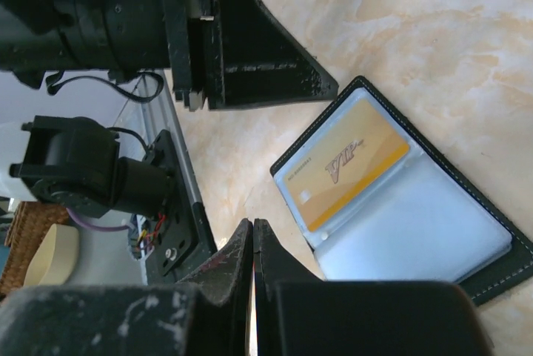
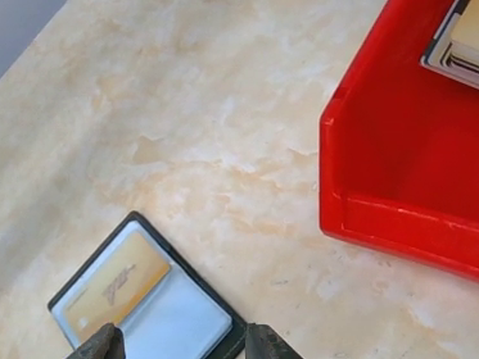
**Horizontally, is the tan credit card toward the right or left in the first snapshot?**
right

